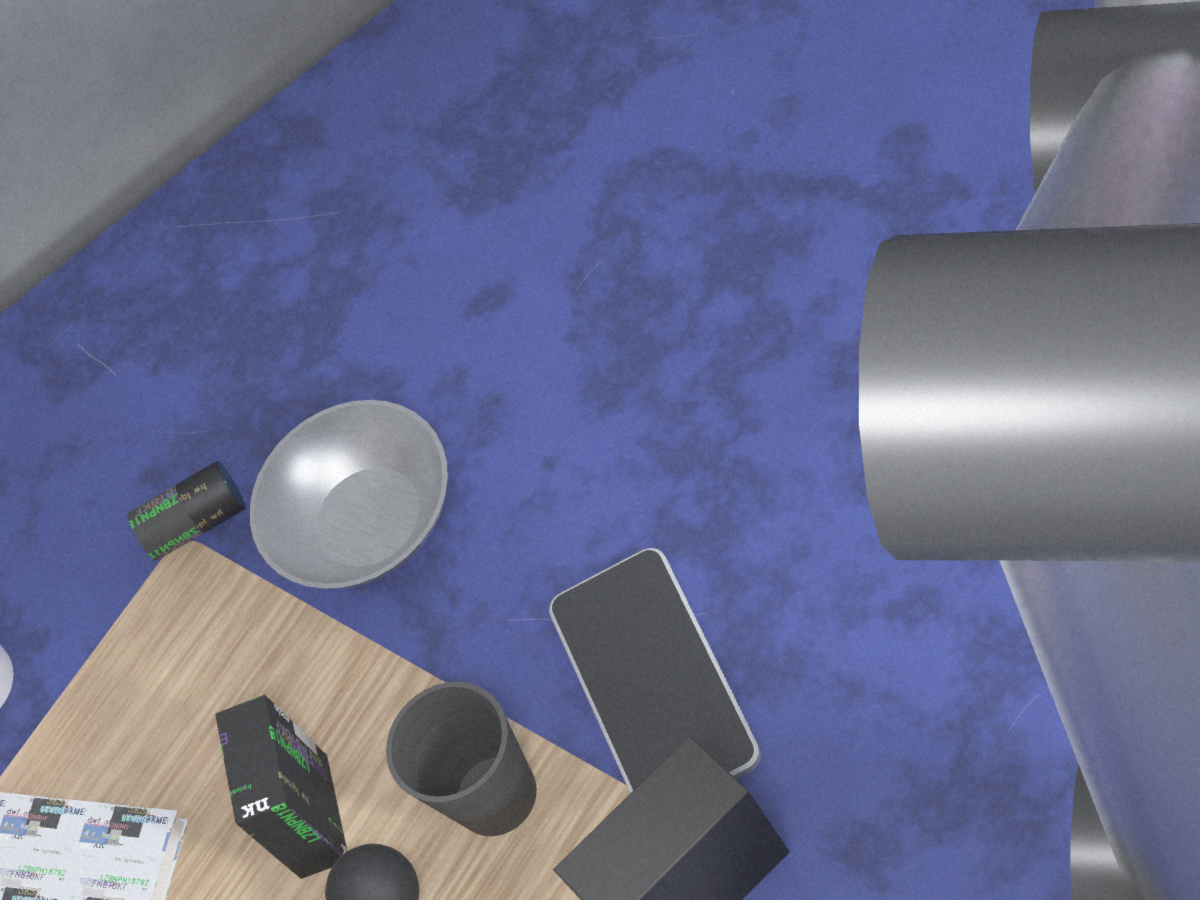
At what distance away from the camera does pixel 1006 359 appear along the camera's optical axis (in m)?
0.65

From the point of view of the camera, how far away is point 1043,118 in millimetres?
930

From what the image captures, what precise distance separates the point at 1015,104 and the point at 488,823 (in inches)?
20.41

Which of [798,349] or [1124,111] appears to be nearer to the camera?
[1124,111]

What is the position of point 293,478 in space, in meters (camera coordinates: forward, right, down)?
(1.446, -0.178, 0.017)

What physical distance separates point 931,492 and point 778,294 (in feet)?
2.53

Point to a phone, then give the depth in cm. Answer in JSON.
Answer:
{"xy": [650, 668], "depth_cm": 132.5}

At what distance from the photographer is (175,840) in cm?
136.6

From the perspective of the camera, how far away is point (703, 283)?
144.8cm

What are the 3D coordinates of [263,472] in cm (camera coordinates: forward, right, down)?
(143.4, -19.4, 1.3)

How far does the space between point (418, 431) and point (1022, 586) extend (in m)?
0.72

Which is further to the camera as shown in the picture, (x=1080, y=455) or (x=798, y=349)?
(x=798, y=349)

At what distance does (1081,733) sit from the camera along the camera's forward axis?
2.776 ft

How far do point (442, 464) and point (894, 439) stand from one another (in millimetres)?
755

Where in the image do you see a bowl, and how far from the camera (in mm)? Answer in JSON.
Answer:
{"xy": [349, 495], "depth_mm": 1446}

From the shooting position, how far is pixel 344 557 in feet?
4.68

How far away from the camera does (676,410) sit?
1.41 meters

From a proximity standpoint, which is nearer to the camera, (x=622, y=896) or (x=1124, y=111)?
(x=1124, y=111)

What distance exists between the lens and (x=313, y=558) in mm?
1426
